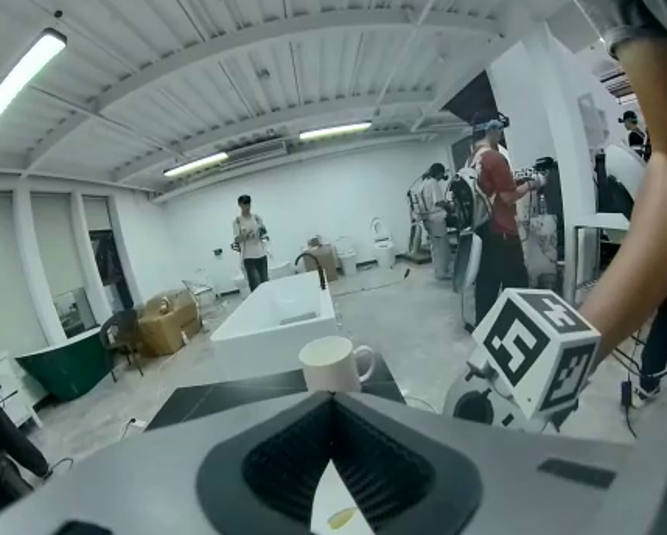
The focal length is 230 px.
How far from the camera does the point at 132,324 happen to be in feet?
7.399

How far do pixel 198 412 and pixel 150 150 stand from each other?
4307 mm

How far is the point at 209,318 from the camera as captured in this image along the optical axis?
12.127 ft

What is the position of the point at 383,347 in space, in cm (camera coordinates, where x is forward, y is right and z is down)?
(192.7, 43.1, 68.8)

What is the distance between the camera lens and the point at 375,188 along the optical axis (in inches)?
182.90

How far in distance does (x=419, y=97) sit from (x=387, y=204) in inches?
82.48

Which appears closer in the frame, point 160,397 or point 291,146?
point 160,397

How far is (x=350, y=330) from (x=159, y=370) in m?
2.179

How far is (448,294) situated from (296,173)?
3554mm

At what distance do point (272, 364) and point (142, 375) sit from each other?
197.7cm

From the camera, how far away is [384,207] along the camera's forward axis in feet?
15.549

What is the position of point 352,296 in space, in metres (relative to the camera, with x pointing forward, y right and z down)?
(3.433, 0.276, 0.424)

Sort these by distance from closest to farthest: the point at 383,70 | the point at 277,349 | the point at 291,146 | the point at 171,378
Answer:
the point at 277,349
the point at 171,378
the point at 383,70
the point at 291,146

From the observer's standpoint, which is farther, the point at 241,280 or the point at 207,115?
the point at 241,280

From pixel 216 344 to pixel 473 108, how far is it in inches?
183.60

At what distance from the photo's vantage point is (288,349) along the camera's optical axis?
129.4cm

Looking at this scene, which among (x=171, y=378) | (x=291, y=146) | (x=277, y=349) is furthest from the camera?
(x=291, y=146)

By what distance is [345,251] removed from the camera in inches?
190.95

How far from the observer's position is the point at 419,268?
13.867ft

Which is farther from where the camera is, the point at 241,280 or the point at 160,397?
the point at 241,280

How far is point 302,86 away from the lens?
266.9cm

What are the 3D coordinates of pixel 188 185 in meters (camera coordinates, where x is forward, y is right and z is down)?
(4.257, -2.942, -1.709)

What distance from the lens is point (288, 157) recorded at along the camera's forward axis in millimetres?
4253
